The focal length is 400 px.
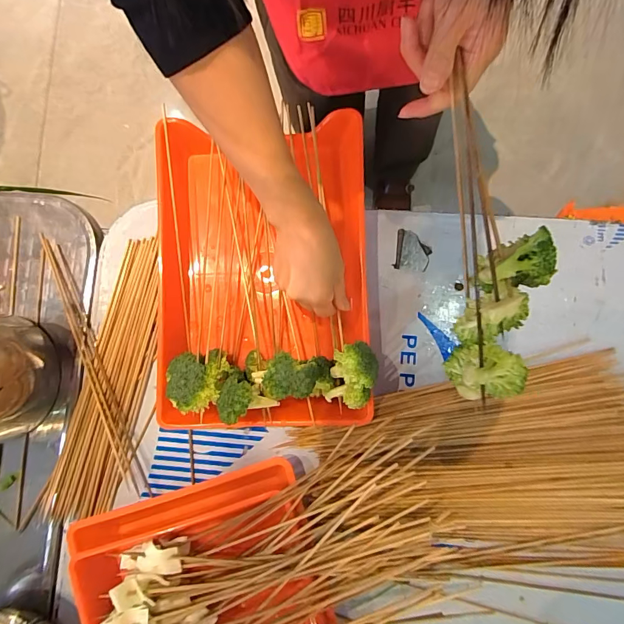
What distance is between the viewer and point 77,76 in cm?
114.0

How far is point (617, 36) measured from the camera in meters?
1.069

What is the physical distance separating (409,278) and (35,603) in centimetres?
62.7

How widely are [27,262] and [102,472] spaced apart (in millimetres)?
285

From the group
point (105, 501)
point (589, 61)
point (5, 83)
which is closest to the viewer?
point (105, 501)

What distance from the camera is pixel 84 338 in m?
0.501

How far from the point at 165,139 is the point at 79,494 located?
0.427 metres

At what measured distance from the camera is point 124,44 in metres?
1.196

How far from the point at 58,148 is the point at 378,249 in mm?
1085

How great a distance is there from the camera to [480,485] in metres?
0.436

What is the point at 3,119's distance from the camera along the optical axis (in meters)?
1.143

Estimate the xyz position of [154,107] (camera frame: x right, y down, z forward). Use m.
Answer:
(-0.449, -0.584, 1.148)

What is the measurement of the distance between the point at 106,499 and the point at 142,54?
4.107 feet

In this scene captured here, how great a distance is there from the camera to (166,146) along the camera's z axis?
45.7cm

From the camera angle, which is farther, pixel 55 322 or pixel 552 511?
pixel 55 322

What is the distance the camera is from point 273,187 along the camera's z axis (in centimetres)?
32.6

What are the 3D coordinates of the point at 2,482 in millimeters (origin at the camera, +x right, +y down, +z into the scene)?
(-378, 208, 491)

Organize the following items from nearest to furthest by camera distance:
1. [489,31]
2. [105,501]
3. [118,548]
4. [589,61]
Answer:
1. [489,31]
2. [118,548]
3. [105,501]
4. [589,61]

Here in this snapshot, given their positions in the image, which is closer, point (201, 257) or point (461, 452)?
point (461, 452)

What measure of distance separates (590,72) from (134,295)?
4.111 feet

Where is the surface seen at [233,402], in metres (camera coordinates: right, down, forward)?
(-0.073, 0.084, 0.373)

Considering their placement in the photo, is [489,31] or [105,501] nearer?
[489,31]

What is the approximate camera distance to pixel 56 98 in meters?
1.137
